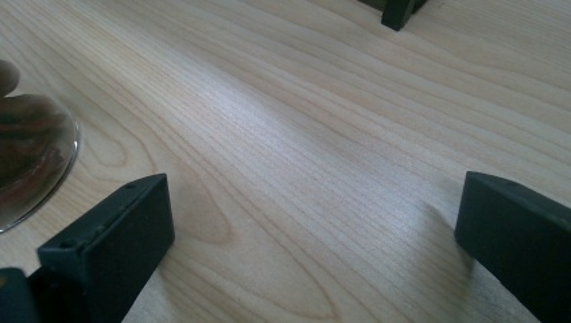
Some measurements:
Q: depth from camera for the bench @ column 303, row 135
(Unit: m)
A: 0.114 m
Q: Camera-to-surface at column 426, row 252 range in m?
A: 0.093 m
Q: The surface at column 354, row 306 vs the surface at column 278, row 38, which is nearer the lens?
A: The surface at column 354, row 306
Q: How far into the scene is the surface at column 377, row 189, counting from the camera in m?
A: 0.103 m
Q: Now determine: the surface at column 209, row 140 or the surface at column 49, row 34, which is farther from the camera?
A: The surface at column 49, row 34
